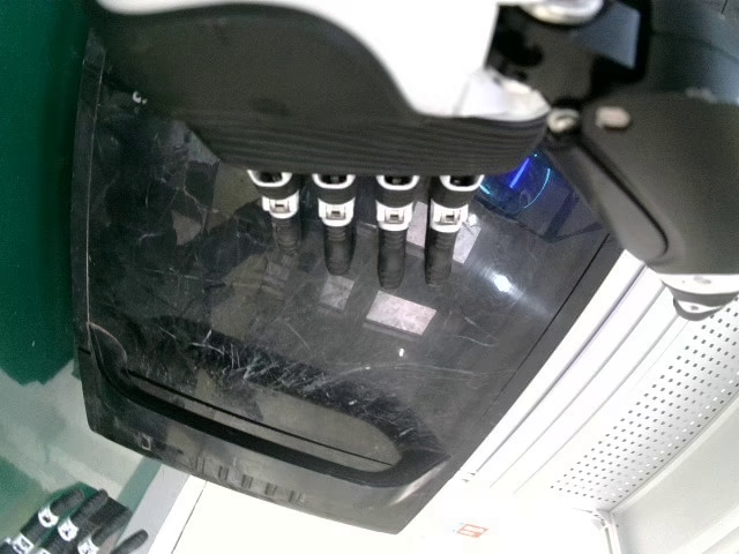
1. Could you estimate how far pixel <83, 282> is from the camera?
~21.9 cm
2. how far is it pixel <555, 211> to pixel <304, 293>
~12.1 cm
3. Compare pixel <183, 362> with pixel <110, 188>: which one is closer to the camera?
Pixel <110, 188>
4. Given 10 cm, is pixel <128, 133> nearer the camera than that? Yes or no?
No
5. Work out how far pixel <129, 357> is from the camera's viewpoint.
~24.3 cm
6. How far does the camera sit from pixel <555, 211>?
~18.3 cm
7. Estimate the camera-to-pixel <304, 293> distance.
~21.1 cm
